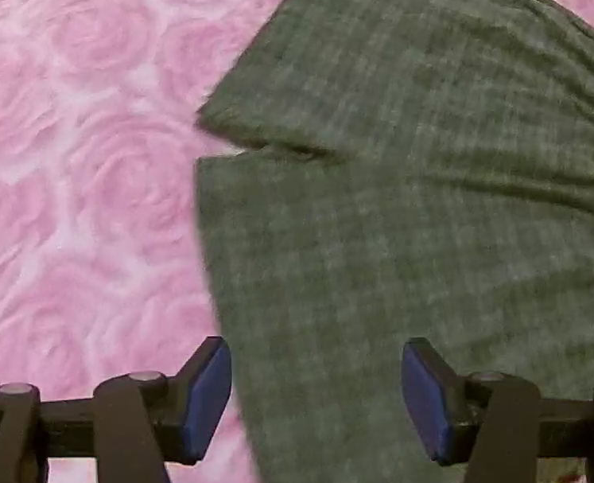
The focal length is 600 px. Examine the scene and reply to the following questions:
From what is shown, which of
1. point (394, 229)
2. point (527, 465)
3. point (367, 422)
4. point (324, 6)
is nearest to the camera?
point (527, 465)

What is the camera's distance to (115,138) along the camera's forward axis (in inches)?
17.18

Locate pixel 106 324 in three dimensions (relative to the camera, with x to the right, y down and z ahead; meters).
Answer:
(-0.128, 0.056, 0.382)

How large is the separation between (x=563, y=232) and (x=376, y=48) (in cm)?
22.1

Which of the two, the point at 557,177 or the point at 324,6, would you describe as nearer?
the point at 557,177

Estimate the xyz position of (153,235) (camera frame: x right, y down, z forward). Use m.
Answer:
(-0.102, -0.004, 0.410)

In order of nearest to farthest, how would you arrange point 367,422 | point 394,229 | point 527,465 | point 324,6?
point 527,465 < point 367,422 < point 394,229 < point 324,6

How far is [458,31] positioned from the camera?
492 mm

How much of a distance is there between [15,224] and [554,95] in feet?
1.49

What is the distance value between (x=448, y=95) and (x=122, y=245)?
0.29 meters

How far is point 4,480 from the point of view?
0.214 ft

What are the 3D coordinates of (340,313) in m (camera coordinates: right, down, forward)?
(0.029, 0.048, 0.394)

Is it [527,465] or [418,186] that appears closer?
[527,465]

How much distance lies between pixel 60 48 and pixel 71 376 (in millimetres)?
280

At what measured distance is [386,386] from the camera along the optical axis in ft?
1.24

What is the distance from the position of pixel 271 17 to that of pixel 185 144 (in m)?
0.15

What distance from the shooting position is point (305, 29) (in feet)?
1.62

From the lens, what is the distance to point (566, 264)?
40.7cm

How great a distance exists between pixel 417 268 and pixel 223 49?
0.798 ft

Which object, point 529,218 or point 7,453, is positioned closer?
point 7,453

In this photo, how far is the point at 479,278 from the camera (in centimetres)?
40.6

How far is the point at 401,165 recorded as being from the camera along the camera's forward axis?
0.44m

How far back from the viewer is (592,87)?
18.59 inches
